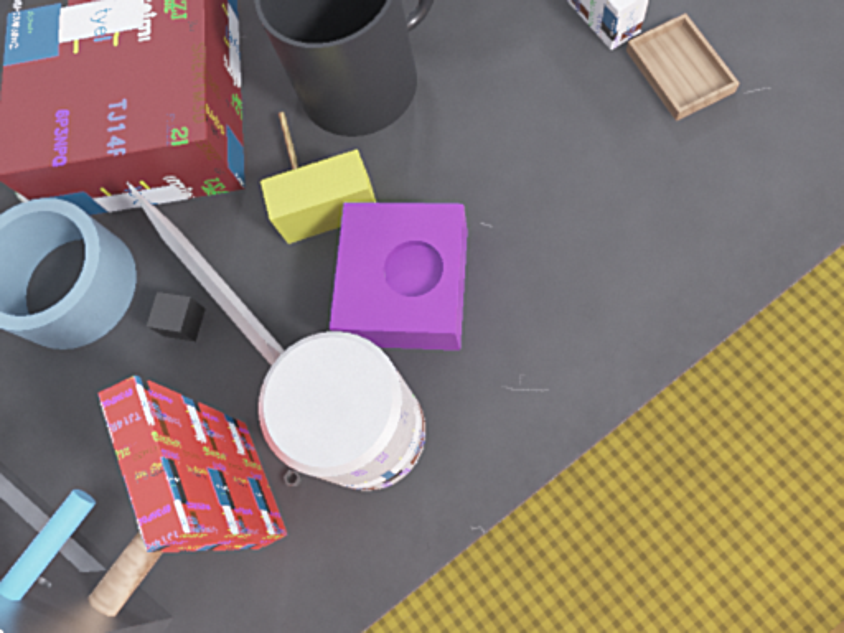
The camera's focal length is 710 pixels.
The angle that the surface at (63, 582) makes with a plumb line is 0 degrees.
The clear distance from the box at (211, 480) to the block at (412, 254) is 8.3 centimetres.
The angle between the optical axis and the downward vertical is 19 degrees.
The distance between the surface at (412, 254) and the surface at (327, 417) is 14.5 centimetres.
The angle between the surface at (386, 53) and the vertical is 0 degrees.
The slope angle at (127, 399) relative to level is 0 degrees.
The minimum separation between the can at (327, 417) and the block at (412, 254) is 2.0 centimetres.
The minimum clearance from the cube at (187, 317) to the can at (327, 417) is 10.4 centimetres.
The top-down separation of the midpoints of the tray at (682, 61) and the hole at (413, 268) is 24.6 centimetres.
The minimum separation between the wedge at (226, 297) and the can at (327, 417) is 2.8 centimetres.
